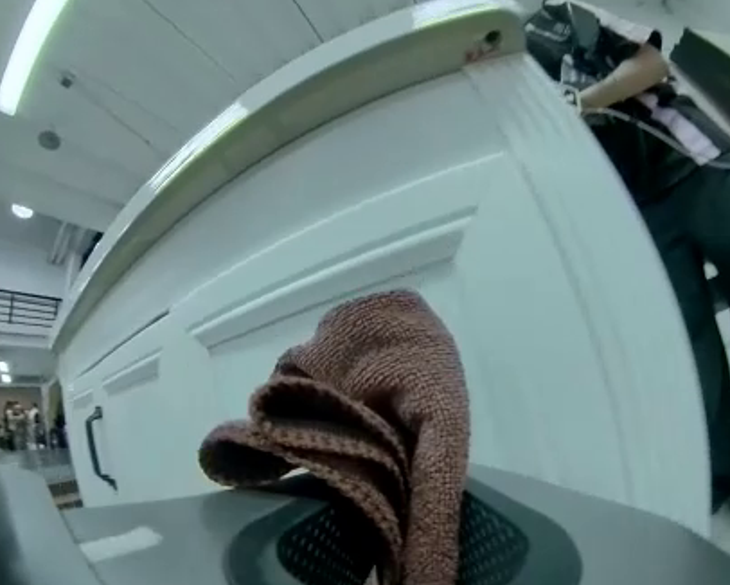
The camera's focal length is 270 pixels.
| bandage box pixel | not in this picture |
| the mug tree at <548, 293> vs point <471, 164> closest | not in this picture |
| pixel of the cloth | <365, 425> |
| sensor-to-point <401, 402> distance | 8 centimetres |
